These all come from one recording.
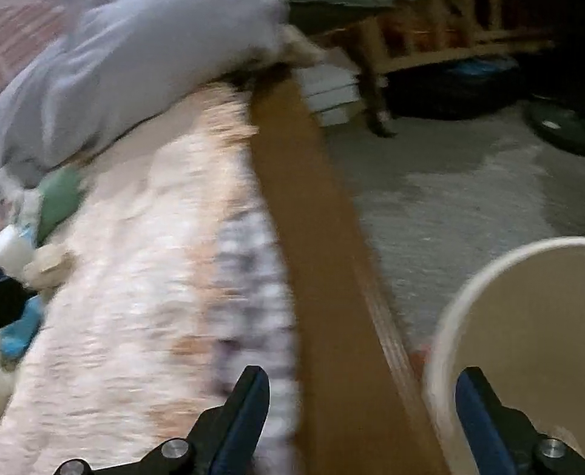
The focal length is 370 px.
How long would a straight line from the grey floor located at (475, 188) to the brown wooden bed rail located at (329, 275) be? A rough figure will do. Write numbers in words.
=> Seventy-five centimetres.
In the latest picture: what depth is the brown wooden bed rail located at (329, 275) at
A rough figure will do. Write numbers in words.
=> Twenty-one centimetres.
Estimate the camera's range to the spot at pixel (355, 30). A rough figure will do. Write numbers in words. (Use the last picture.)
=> Ninety-two centimetres.
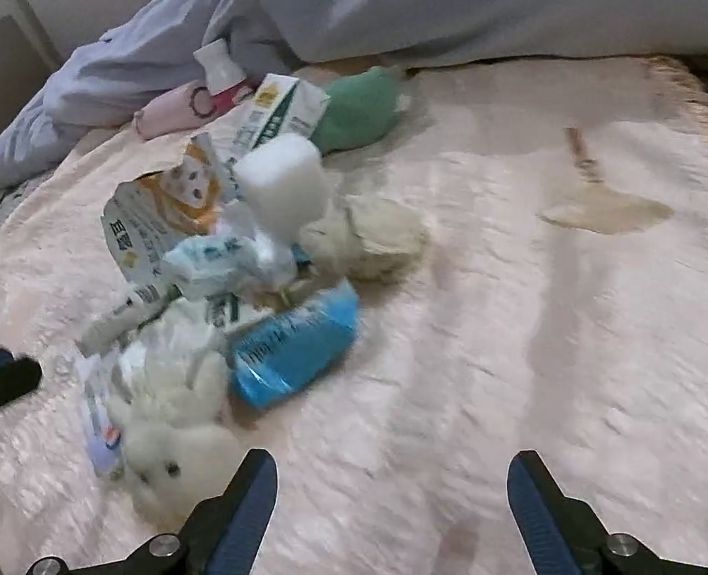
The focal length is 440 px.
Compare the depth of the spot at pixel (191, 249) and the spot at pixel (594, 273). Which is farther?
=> The spot at pixel (191, 249).
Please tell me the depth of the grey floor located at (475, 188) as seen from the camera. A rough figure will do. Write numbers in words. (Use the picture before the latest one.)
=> Eighty-two centimetres.
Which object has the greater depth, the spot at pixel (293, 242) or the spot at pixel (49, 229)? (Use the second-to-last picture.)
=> The spot at pixel (49, 229).
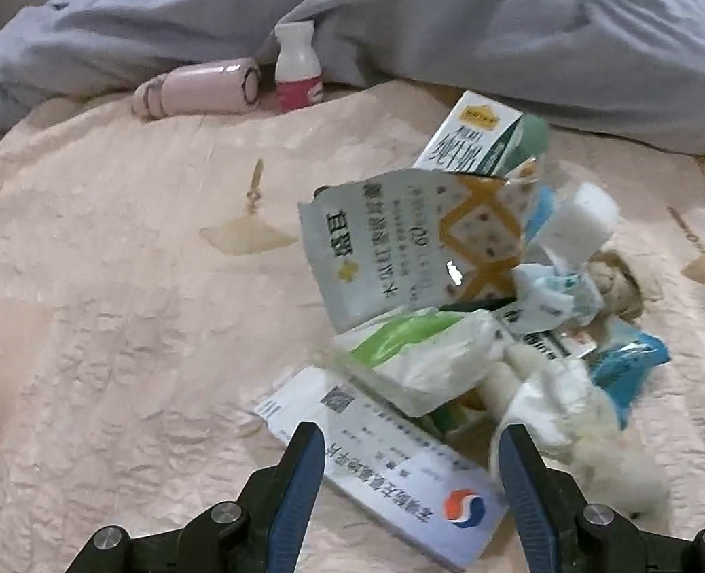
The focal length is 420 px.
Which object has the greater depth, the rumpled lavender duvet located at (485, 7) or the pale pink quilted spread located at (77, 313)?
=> The rumpled lavender duvet.
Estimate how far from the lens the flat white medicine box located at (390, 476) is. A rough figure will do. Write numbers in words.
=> Seventeen centimetres.
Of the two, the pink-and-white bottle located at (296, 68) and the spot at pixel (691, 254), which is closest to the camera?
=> The spot at pixel (691, 254).
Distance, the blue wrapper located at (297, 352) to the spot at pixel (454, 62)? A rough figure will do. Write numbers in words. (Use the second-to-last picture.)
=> Twenty-seven centimetres.
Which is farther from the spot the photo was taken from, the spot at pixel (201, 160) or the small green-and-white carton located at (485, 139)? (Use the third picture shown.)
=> The spot at pixel (201, 160).
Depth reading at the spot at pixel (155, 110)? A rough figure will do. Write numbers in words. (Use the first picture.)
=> Forty-three centimetres.
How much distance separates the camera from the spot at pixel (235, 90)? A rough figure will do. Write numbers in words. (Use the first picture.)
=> Forty-three centimetres.
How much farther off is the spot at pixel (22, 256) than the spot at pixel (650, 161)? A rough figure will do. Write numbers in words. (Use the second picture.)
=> Thirty-one centimetres.
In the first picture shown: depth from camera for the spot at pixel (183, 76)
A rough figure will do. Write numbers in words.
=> Forty centimetres.
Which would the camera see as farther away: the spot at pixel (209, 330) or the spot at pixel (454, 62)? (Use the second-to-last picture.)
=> The spot at pixel (454, 62).
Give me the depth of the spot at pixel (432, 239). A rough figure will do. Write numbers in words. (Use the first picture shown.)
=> Seventy-six centimetres.
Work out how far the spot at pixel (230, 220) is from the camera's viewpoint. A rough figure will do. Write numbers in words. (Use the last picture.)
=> Thirty-two centimetres.
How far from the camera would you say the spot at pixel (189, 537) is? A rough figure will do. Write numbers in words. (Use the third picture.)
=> Seven centimetres.
